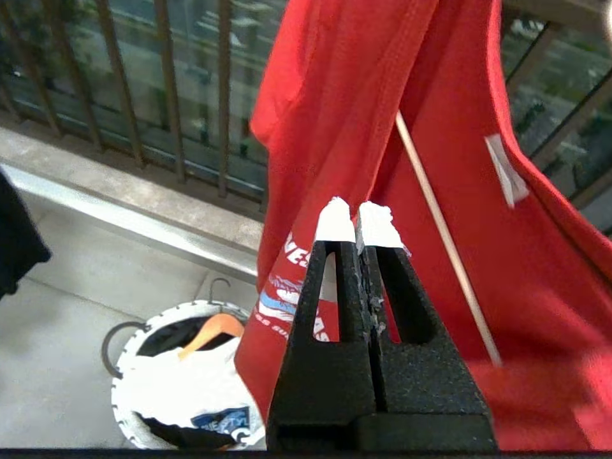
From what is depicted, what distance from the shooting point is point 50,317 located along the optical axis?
1.33 m

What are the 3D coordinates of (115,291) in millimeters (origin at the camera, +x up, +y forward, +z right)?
(-208, 1400, -642)

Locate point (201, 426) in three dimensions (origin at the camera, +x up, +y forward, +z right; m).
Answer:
(-0.432, 0.899, -0.227)

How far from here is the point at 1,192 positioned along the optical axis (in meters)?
0.64

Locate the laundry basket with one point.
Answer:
(122, 356)

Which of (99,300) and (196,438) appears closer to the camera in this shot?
(196,438)

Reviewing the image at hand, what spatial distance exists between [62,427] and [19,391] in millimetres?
175

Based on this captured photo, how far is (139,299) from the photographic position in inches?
54.56

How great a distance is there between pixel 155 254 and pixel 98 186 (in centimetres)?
32.6

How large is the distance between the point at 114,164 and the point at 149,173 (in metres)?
0.12

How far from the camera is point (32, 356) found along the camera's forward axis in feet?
4.08

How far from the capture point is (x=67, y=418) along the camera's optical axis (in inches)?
45.04

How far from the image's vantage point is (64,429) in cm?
112.7

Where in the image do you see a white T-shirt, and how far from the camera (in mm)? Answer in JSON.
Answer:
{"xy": [182, 382], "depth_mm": 957}

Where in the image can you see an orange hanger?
(213,326)

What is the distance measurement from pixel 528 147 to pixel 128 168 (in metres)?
1.10

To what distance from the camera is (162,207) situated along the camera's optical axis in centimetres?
124.7

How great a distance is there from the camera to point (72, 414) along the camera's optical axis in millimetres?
1152

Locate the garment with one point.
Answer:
(551, 286)
